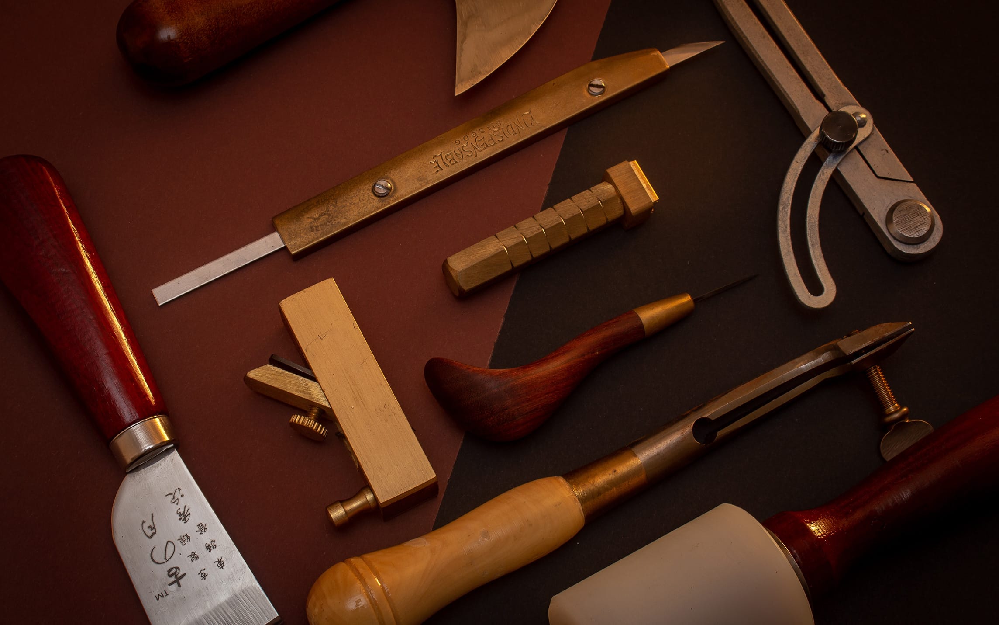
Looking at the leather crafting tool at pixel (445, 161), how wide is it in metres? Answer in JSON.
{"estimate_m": 0.016}

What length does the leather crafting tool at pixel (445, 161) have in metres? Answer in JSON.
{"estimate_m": 0.209}

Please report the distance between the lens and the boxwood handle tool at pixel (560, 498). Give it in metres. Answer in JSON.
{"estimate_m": 0.305}

